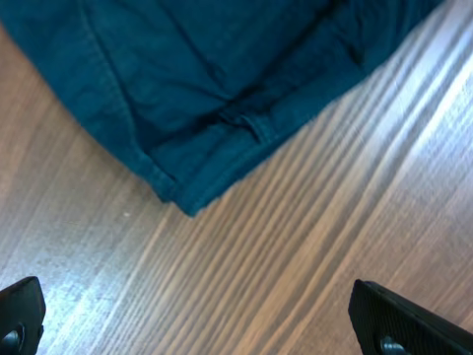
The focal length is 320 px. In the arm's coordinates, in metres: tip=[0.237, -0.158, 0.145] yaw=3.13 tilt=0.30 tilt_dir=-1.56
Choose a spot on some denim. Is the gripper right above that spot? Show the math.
Denim: at (192, 80)
Going straight down, the gripper lands at: (205, 209)
Gap right in the image: about -0.010 m
Gap up in the image: about 0.086 m
Image right, in the arm's axes = (cos(yaw), sin(yaw)) = (cos(3.13), sin(3.13)) = (-1.000, 0.012)
Image up, in the arm's axes = (-sin(yaw), cos(yaw)) = (-0.012, -1.000)
Move = gap right * image right + gap up * image up = -0.010 * (-1.000, 0.012) + 0.086 * (-0.012, -1.000) = (0.009, -0.086) m
Goal = tip + move = (0.237, -0.158) + (0.009, -0.086) = (0.246, -0.244) m
Length of the move = sqrt(0.009^2 + (-0.086)^2) = 0.086 m
Lined up (within 0.02 m)? 0.086 >= 0.02, so no
